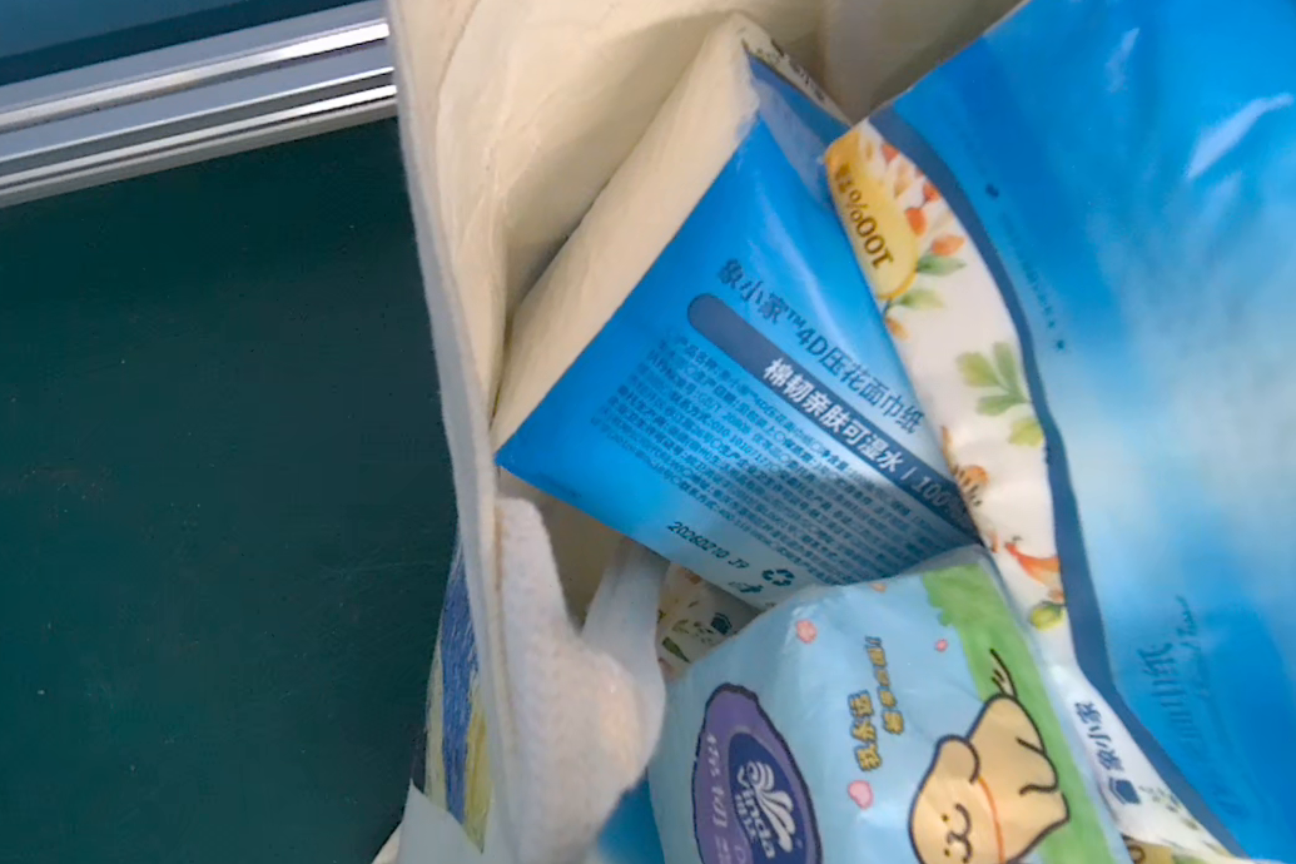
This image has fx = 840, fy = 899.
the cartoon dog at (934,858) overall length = 2.6 centimeters
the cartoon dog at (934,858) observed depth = 12.8 centimeters
